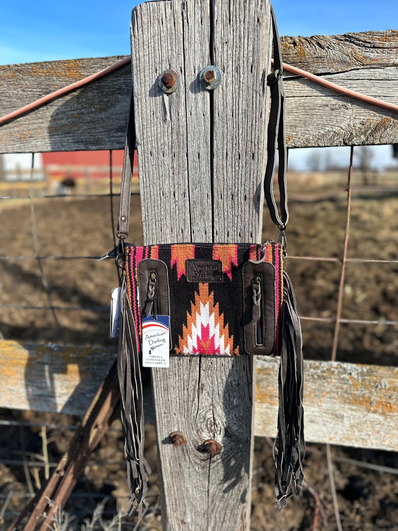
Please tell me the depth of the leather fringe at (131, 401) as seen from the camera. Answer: 86.0 centimeters
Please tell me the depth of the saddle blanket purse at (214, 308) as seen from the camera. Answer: 83.1 centimeters
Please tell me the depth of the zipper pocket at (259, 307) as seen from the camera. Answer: 81.7 centimeters
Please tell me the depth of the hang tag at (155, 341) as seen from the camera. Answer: 84.6 centimeters
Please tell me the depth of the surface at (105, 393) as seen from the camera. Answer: 102.2 centimeters
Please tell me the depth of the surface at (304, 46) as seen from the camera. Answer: 84.3 centimeters
